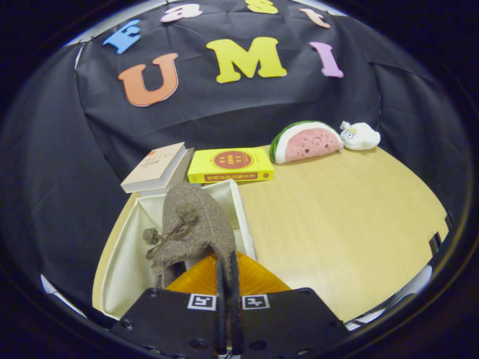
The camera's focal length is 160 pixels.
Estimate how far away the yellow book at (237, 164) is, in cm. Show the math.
Actual size ~ 26.2 cm
Opposite edges: (189, 167), (271, 163)
Size in pixels = sqrt((271 - 189)**2 + (167 - 163)**2) = 82 px
Distance from the camera = focal length * actual size / size in pixels = 160 * 26.2 / 82 = 51.1 cm
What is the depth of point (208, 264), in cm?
11.7
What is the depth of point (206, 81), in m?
0.613
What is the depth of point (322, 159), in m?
0.561
